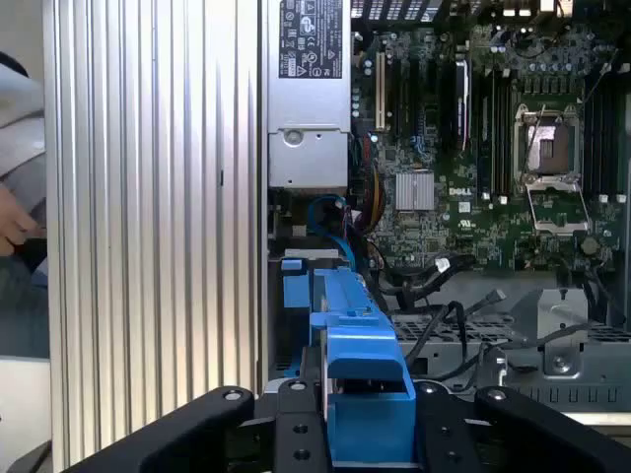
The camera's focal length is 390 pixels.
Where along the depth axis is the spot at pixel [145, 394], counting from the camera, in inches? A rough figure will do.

19 inches

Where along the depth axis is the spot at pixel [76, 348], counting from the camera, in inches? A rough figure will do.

19 inches

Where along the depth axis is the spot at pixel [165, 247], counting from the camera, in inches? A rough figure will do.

19 inches

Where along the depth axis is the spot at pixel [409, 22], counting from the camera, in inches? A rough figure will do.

17 inches

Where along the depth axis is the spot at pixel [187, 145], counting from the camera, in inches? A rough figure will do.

19 inches

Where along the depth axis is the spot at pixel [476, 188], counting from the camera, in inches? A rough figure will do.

18 inches

